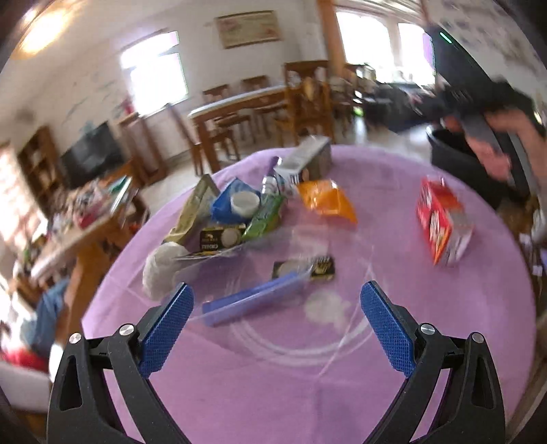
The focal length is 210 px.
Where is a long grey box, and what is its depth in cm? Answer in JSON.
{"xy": [307, 157], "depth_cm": 28.2}
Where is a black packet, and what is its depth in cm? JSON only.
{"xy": [323, 267], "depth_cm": 19.3}
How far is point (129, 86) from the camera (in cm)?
205.8
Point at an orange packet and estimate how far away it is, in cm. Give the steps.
Location: (328, 202)
Endpoints: (298, 191), (352, 203)
Size in the image = sqrt((352 - 298)^2 + (203 - 191)^2) = 55 px
True size ≈ 6.6 cm
Distance from the camera = focal length * true size / size in the image = 210 * 6.6 / 55 = 25.2 cm
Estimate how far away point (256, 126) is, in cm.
292.8
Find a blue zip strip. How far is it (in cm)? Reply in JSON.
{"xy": [253, 300], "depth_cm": 17.3}
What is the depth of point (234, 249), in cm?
23.1
